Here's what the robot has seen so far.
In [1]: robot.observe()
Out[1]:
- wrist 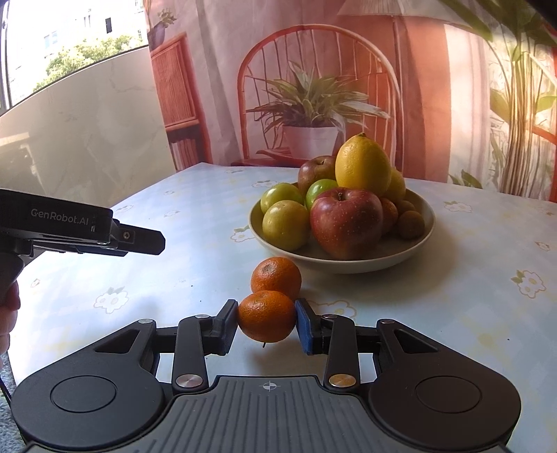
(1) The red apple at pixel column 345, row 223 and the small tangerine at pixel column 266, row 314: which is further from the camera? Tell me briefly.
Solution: Farther: the red apple
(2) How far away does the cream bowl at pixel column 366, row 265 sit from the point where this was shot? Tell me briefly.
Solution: Roughly 17.9 centimeters.
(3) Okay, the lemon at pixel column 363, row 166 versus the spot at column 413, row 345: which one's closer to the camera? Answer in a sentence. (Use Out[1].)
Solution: The spot at column 413, row 345 is closer.
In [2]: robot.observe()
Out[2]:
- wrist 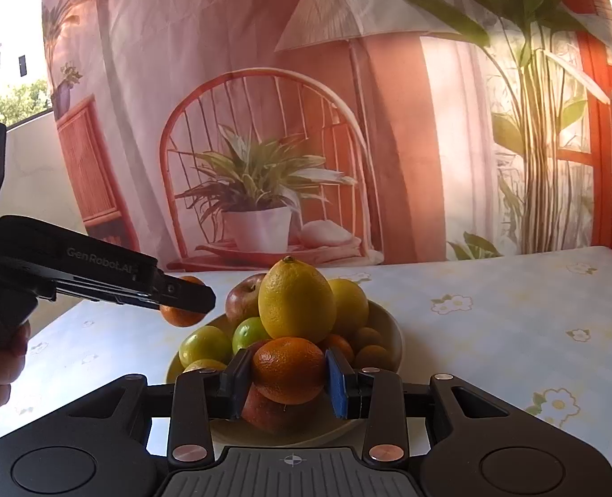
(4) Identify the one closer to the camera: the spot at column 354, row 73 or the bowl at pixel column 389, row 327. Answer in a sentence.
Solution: That's the bowl at pixel column 389, row 327.
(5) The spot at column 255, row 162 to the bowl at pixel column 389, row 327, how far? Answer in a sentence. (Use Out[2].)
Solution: They're about 38.9 centimeters apart.
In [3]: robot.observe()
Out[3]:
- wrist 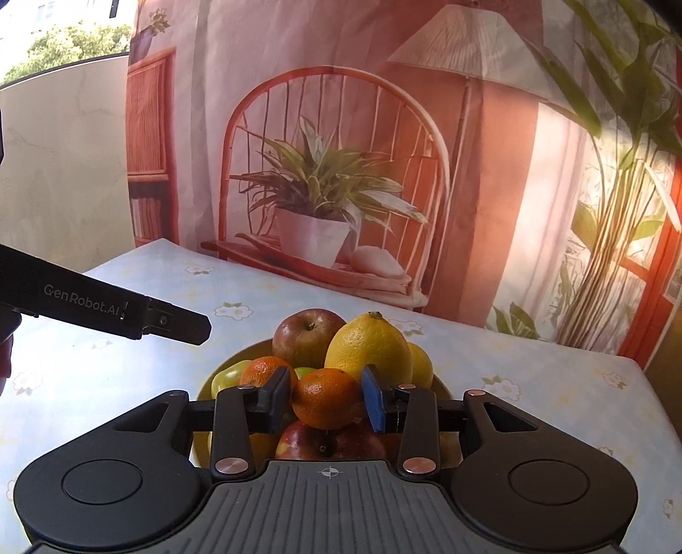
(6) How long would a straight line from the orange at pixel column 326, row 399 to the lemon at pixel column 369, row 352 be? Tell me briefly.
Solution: About 3.8 centimeters.
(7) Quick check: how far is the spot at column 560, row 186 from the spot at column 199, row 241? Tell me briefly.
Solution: Just about 67.5 centimeters.
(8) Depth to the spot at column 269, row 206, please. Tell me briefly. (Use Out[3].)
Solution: Roughly 54.1 centimeters.
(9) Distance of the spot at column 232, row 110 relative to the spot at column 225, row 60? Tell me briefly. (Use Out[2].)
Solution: Estimated: 9.1 centimeters.
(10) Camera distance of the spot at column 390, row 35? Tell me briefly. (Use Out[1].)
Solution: Roughly 34.4 centimeters from the viewpoint.
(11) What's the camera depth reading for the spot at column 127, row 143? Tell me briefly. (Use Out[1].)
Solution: About 89.4 centimeters from the camera.
